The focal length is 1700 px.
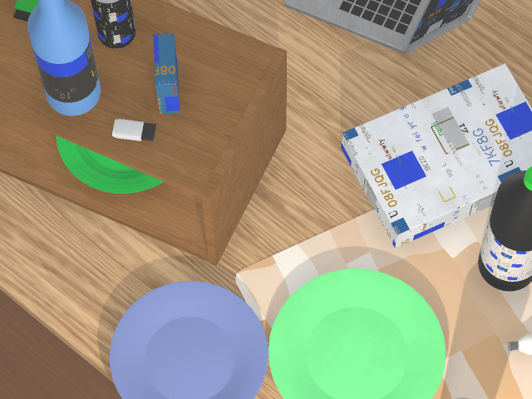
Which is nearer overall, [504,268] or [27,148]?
[504,268]

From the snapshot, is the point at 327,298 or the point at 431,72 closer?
the point at 327,298

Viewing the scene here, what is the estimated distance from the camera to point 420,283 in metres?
2.490

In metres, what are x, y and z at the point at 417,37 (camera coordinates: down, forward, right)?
(-0.248, 2.609, 0.233)

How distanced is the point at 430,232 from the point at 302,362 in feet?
0.910

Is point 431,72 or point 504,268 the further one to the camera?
point 431,72

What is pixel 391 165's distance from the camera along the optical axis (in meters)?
2.508

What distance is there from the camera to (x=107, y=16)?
2281mm

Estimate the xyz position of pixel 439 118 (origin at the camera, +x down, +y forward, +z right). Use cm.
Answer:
(-12.1, 253.9, 25.9)

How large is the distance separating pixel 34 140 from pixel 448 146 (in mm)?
625

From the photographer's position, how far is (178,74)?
2.353 meters

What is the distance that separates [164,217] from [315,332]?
0.286 meters

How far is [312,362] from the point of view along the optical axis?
2.439 meters

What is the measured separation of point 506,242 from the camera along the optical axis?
233.0 centimetres

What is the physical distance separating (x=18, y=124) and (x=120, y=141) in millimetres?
331

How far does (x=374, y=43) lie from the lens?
8.703 feet

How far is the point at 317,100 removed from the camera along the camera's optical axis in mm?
2614

